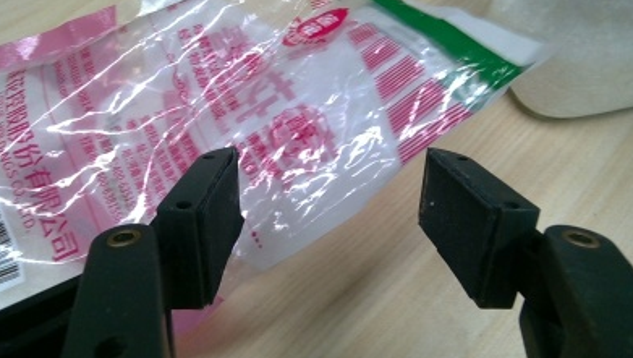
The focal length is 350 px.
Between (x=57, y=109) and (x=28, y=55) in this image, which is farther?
(x=28, y=55)

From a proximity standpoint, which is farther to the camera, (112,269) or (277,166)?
(277,166)

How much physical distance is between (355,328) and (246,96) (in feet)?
0.300

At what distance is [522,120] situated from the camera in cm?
16.0

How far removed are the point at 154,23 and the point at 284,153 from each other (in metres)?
0.078

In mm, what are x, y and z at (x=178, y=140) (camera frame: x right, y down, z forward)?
(-50, -14, 127)

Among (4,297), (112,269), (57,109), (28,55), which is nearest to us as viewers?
(112,269)

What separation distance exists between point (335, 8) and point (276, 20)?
2.6cm

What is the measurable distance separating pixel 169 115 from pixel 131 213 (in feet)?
0.124

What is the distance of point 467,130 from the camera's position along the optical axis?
0.157m

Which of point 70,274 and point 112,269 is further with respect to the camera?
point 70,274

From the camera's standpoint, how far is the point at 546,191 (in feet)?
0.470

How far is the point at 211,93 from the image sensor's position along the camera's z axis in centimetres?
13.4

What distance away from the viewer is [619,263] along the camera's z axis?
6.1cm

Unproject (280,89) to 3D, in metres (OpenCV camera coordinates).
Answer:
(-0.013, -0.034, 0.132)

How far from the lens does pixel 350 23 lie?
141 mm

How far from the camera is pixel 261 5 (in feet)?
0.479

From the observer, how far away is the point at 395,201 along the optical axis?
140 mm

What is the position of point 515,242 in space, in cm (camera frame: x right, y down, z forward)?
(3.9, 1.2, 7.0)

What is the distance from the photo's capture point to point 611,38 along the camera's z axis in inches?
4.98

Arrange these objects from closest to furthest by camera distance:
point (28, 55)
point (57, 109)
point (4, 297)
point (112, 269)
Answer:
point (112, 269) < point (4, 297) < point (57, 109) < point (28, 55)

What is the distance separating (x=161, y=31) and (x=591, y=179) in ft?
0.606

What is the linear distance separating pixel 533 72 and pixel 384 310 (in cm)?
11.3
